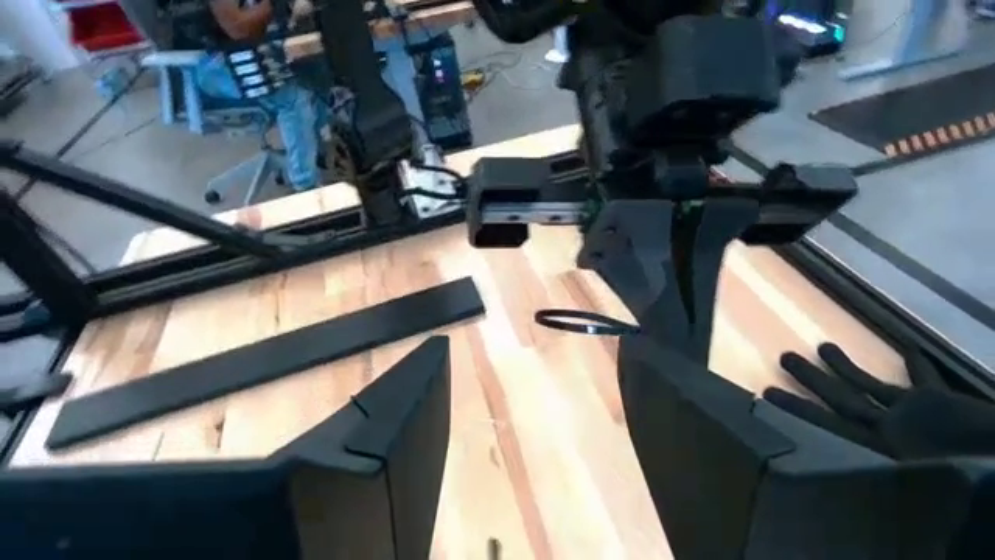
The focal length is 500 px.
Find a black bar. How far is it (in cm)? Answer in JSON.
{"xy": [322, 343], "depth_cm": 47.9}
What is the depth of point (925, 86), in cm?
268.4
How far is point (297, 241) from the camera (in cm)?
59.0
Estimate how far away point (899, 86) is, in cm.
273.7
